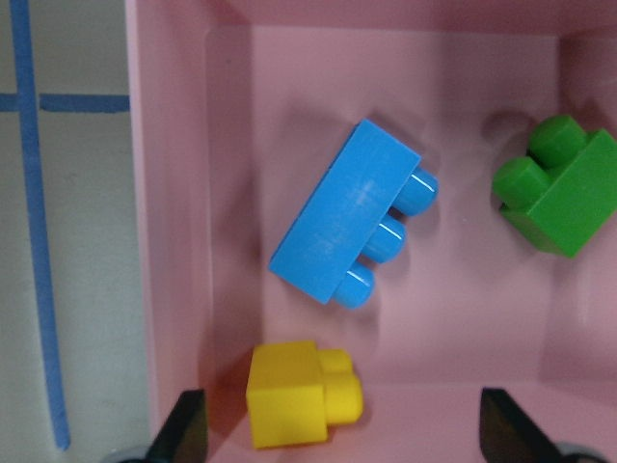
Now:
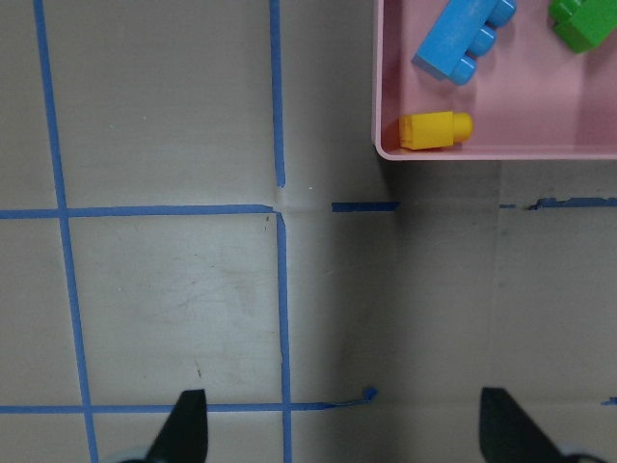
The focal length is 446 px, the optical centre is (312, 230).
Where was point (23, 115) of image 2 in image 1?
out of view
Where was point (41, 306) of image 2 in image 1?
out of view
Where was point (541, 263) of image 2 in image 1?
out of view
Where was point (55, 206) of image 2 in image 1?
out of view
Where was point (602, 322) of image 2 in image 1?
out of view
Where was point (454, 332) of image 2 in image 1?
out of view
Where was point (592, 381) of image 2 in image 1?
out of view
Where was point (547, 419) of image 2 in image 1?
out of view
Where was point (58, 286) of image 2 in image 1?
out of view
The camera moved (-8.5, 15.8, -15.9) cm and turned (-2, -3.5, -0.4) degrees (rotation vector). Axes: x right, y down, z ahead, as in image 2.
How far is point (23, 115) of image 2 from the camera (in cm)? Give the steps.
Match in image 1: out of view, so can't triangulate
Depth ≈ 47.6 cm
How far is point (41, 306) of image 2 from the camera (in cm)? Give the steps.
Match in image 1: out of view, so can't triangulate
Depth ≈ 51.8 cm
